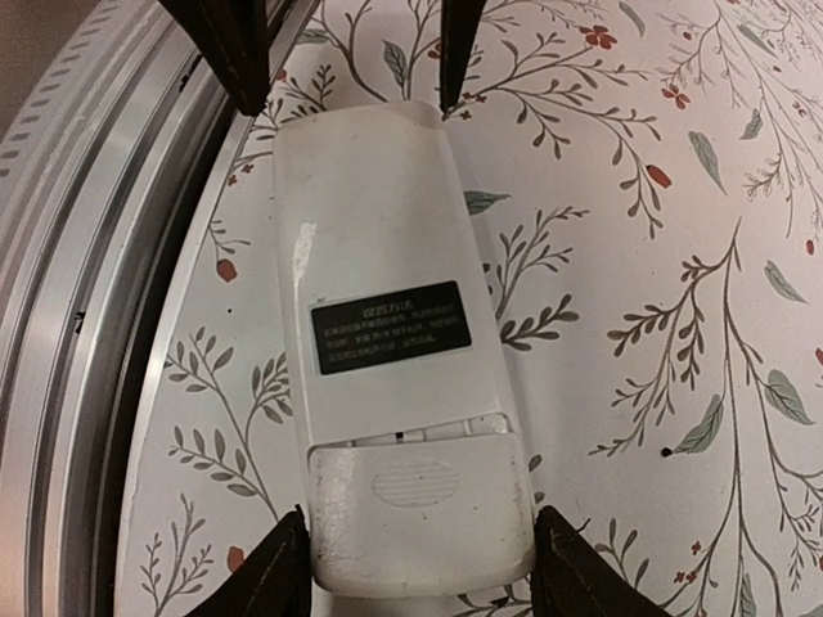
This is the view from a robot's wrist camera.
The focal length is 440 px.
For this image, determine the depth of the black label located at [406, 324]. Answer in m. It's roughly 0.106 m from the lens.
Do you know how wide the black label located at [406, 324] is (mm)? My estimate is 16 mm.
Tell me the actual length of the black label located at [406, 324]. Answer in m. Approximately 0.036 m.
